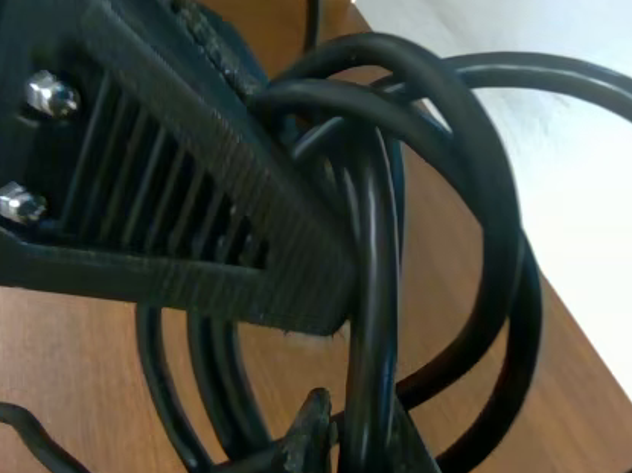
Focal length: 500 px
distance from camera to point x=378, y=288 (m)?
0.079 m

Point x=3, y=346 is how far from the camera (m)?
0.406 m

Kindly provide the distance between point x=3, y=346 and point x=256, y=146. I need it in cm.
41.1 cm

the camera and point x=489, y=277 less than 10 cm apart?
Yes

